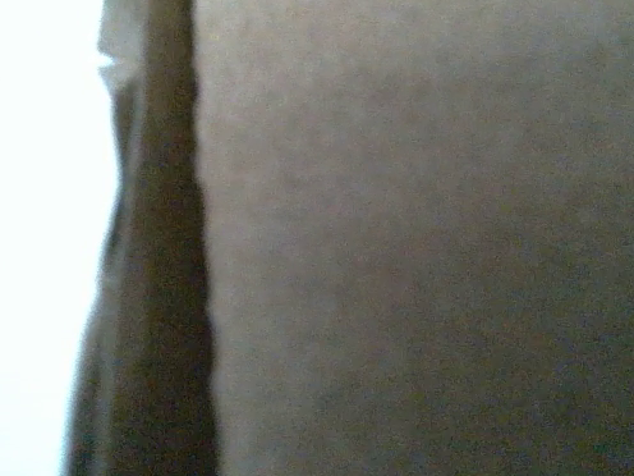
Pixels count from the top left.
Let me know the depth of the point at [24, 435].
20.4 centimetres
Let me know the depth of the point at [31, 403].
20.8 centimetres
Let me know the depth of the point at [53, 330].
21.8 centimetres
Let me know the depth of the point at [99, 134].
25.1 centimetres
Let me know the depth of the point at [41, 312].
22.2 centimetres
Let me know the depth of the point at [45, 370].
21.2 centimetres
